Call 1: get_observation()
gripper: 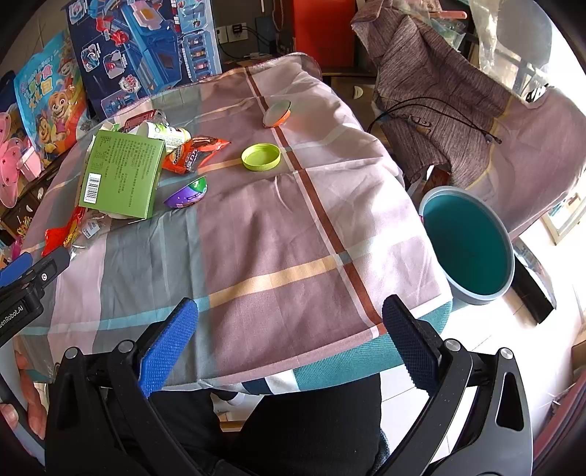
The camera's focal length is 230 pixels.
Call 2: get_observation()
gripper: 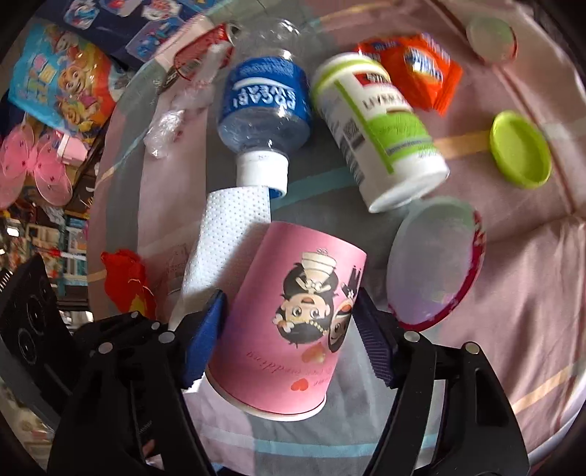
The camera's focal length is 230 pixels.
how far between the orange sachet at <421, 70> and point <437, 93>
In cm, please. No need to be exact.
2 cm

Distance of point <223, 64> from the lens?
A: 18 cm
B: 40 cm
A: 18 cm

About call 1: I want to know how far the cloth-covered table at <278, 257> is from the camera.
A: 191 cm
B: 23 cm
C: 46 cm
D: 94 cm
B: 23 cm

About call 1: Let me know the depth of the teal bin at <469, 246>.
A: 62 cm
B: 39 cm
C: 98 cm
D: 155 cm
B: 39 cm

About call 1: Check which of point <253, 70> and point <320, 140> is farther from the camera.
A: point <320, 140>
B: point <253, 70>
B: point <253, 70>

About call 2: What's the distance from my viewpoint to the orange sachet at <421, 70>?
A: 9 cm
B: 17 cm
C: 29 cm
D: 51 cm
A: 9 cm

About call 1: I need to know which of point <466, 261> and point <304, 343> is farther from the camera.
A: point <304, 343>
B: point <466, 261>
B: point <466, 261>

